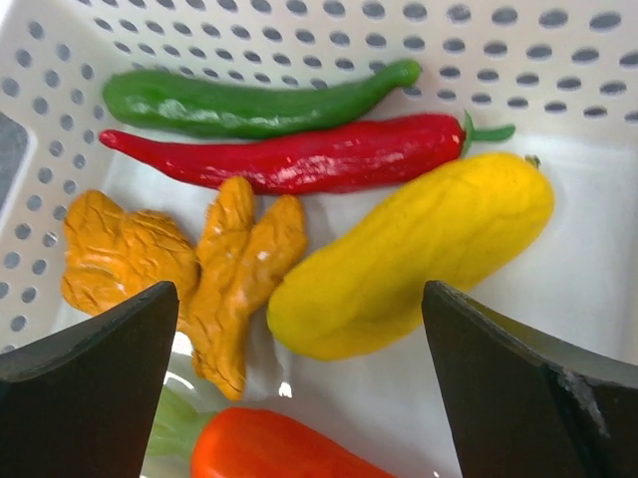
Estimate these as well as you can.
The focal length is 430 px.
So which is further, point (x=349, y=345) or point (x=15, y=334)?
point (x=15, y=334)
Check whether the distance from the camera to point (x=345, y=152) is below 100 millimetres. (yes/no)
no
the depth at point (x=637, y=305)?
176 millimetres
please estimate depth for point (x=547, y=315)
182 millimetres
